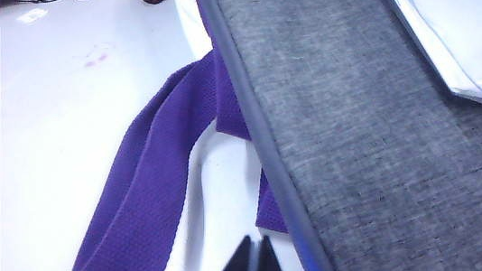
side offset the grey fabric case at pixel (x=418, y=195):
Right: 5 cm.
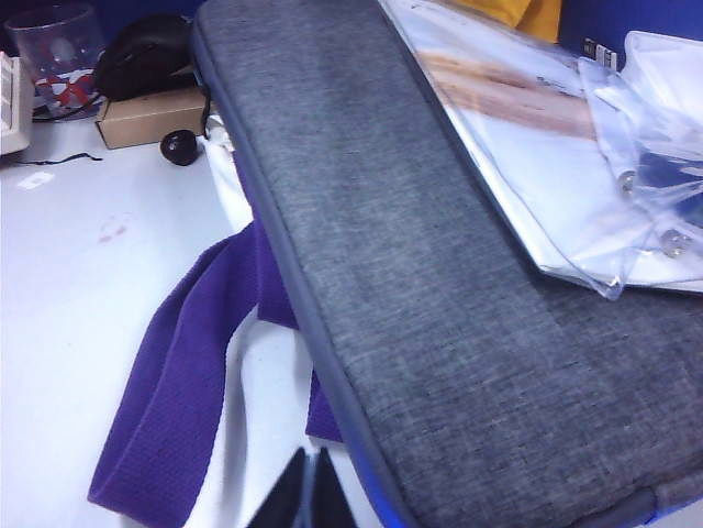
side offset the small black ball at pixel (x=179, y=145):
Left: 14 cm.
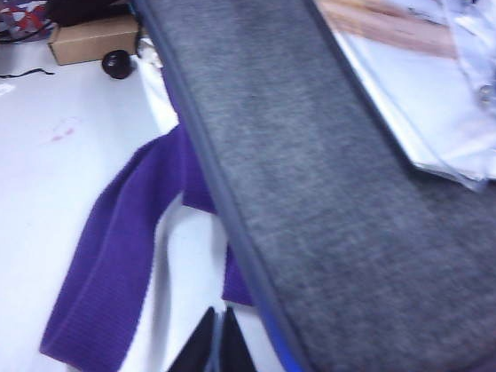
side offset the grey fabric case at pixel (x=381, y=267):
Right: 5 cm.
